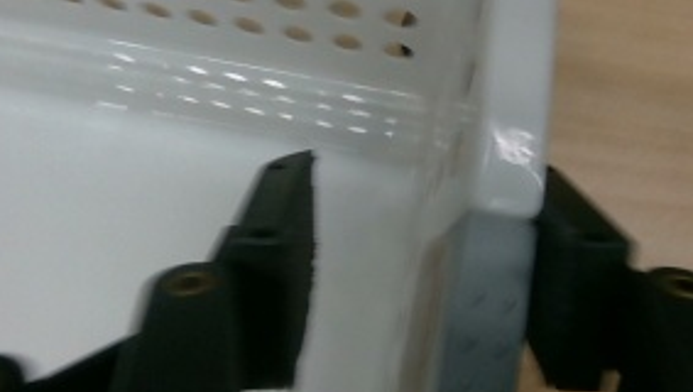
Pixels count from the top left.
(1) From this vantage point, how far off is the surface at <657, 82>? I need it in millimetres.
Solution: Around 176 millimetres.
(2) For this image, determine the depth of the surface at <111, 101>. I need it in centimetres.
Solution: Roughly 18.0 centimetres.
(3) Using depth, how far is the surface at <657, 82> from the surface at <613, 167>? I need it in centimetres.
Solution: Just about 3.6 centimetres.
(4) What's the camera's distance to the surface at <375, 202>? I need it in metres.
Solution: Maybe 0.166 metres.
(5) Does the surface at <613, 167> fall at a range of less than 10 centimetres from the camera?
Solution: Nope.
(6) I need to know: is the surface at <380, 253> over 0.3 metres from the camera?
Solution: Nope.
